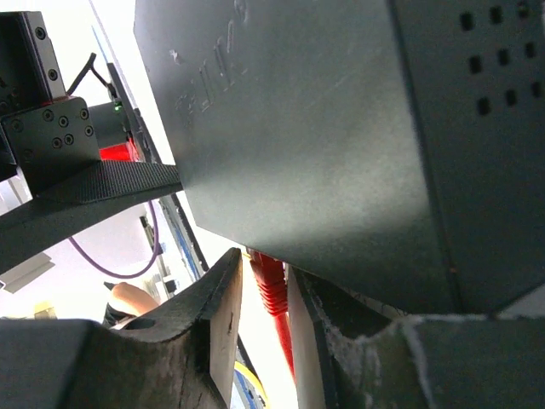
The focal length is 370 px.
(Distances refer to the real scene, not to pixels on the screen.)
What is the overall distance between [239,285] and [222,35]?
8.4 cm

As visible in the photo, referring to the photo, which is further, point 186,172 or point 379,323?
point 186,172

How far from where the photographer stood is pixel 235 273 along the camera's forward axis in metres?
0.121

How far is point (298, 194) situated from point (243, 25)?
36mm

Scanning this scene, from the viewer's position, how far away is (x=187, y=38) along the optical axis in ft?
0.355

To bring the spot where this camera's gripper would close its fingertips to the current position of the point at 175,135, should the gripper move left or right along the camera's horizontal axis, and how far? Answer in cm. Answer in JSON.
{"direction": "left", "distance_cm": 3.8}

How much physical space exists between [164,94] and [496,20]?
0.127m

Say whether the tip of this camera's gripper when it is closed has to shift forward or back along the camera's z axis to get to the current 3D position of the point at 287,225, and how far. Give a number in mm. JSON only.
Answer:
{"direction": "back", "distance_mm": 60}

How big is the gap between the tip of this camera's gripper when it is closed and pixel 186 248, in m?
0.338

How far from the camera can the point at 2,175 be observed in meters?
0.184

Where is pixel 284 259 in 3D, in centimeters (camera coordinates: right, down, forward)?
(0.3, 1.5, 9.9)

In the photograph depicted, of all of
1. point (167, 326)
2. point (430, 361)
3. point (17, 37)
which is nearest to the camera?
point (430, 361)

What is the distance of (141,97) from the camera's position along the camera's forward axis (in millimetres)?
426

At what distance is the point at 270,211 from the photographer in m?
0.097

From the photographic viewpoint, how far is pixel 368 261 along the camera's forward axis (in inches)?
2.49

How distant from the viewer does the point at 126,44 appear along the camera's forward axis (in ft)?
1.286

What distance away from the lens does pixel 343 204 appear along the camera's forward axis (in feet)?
0.208

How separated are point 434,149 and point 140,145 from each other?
1.701 feet

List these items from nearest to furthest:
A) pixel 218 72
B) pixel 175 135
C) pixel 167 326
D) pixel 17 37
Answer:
pixel 167 326
pixel 218 72
pixel 175 135
pixel 17 37

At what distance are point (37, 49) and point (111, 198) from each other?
8.6cm

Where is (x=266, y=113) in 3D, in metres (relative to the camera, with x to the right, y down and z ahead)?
(-0.001, -0.019, 0.079)

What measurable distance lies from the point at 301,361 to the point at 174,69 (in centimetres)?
10.2

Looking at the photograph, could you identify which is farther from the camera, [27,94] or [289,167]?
[27,94]

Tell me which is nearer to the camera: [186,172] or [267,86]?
[267,86]

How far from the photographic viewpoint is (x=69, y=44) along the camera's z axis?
732 millimetres

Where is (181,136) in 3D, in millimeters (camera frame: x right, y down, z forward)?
(-37, -27, 148)

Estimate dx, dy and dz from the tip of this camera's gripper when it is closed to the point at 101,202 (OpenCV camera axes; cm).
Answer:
(-8.0, -2.1, 2.9)
